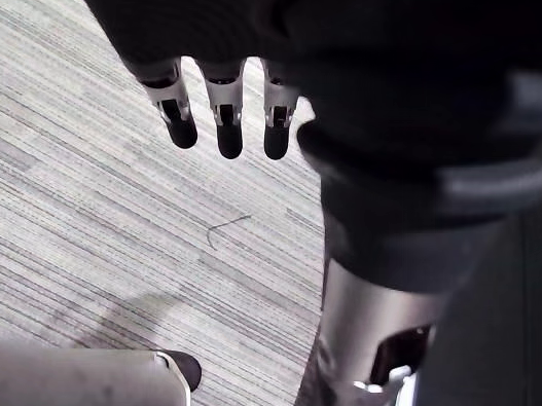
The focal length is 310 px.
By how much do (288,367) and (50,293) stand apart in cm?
38.3

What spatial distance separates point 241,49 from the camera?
7.8 cm

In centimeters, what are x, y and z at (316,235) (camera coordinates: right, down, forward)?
(9.5, 7.0, 65.3)

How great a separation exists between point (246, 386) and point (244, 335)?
7.6cm

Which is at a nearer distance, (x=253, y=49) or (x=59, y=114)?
(x=253, y=49)

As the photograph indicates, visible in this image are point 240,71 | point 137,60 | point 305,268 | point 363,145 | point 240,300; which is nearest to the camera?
point 363,145

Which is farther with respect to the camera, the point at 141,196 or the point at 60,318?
the point at 141,196

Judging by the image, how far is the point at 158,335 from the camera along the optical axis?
0.46m

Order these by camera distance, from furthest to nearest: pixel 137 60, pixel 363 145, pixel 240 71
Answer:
pixel 240 71 → pixel 137 60 → pixel 363 145

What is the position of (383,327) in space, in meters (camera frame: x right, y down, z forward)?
(0.029, 0.033, 0.080)

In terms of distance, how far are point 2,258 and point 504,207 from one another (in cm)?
57.2

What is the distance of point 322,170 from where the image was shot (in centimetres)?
7.3

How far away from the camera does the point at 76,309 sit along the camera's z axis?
0.44 meters

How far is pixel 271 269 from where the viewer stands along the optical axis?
22.70 inches

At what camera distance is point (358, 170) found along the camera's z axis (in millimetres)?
66

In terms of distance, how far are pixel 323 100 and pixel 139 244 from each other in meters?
0.51

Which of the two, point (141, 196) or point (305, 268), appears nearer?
point (141, 196)

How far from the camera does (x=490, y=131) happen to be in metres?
0.05

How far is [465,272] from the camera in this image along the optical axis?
0.07 metres

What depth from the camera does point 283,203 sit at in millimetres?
661

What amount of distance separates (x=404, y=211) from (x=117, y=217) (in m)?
0.54

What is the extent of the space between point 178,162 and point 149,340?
0.33 metres

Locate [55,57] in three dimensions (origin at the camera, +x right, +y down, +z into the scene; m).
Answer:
(-0.418, -0.281, 0.616)
